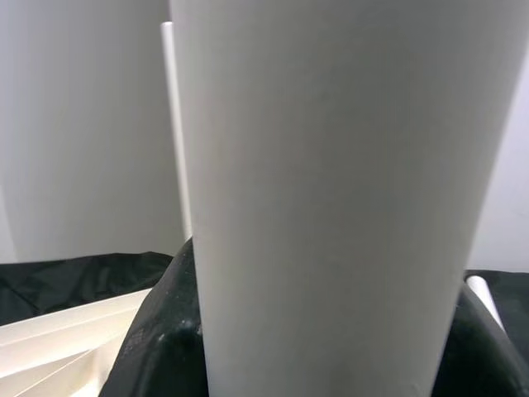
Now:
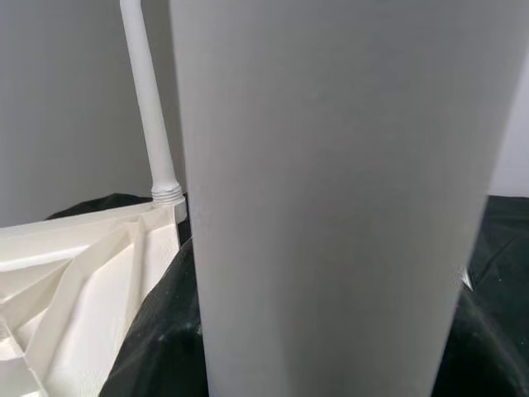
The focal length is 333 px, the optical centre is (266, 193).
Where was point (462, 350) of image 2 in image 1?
on the gripper
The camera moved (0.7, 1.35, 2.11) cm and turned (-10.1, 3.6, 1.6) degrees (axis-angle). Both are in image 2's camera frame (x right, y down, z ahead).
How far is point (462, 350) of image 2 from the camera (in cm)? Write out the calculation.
Match in image 1: it moves with the camera, so can't triangulate
Estimated depth ≈ 6.3 cm
